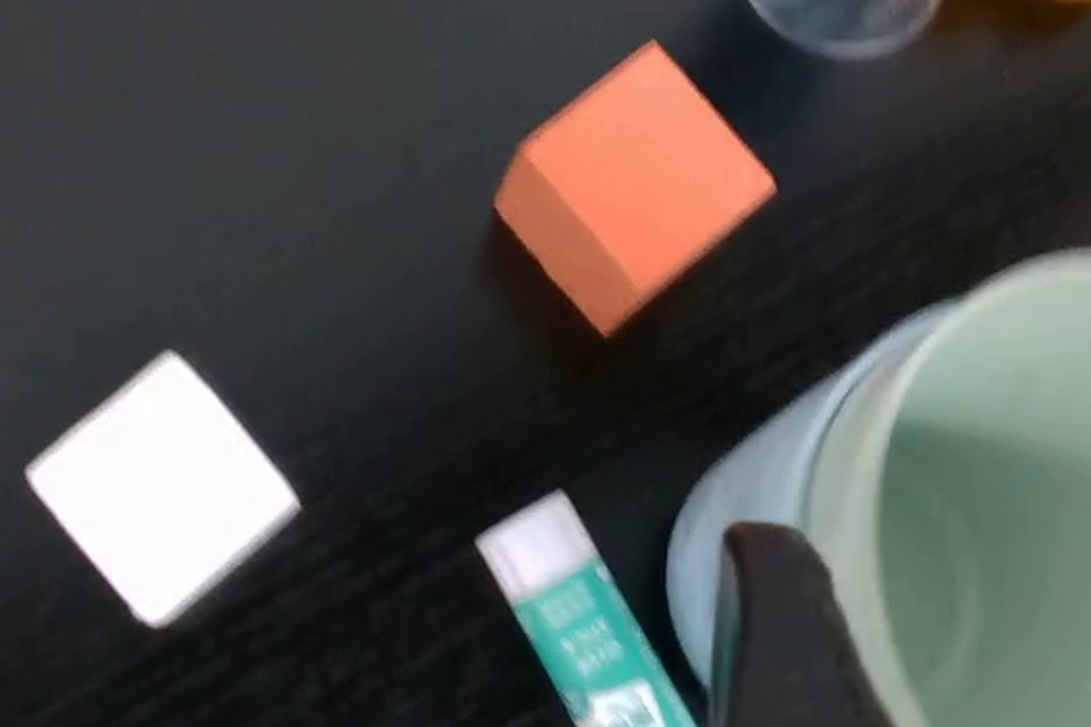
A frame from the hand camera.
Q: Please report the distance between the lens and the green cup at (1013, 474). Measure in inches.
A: 9.1 inches
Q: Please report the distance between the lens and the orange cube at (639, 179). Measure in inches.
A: 10.3 inches
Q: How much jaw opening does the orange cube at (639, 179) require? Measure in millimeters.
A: 53 millimeters
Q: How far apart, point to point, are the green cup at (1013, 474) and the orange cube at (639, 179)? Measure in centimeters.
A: 9.1 centimeters
